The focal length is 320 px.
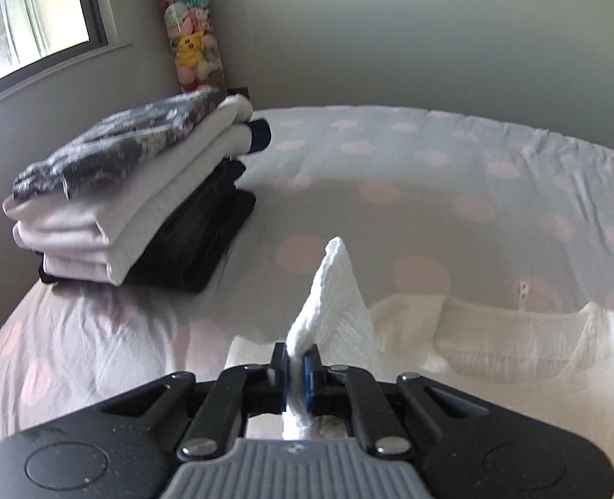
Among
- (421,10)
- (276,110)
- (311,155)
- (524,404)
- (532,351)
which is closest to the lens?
(524,404)

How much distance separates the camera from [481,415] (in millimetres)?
64

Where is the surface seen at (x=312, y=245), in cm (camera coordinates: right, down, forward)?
(0.8, -0.5, 43.2)

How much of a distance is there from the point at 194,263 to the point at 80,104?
134.7 centimetres

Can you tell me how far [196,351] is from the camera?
328 mm

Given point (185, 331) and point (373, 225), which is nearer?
point (185, 331)

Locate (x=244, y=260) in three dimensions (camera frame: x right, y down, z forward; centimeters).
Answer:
(-8.2, 1.5, 42.8)

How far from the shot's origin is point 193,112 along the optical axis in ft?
1.205

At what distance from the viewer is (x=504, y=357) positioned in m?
0.273

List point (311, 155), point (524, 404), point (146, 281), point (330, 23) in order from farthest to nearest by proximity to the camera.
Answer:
point (330, 23) > point (311, 155) > point (146, 281) > point (524, 404)

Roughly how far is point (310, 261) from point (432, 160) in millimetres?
361

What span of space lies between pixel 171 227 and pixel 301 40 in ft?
5.164

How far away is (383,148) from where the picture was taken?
2.132 feet

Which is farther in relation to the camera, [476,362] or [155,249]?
[155,249]

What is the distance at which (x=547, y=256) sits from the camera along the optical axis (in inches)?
14.51

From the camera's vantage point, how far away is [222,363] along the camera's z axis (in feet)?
1.024

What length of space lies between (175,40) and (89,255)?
172.1 cm

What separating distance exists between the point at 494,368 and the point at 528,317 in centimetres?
8.5

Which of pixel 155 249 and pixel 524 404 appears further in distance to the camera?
pixel 155 249

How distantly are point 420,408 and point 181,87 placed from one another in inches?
79.88

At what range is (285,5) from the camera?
1.375 metres

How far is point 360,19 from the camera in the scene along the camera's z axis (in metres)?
1.329

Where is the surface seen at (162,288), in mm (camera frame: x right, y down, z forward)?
(-192, 50, 406)
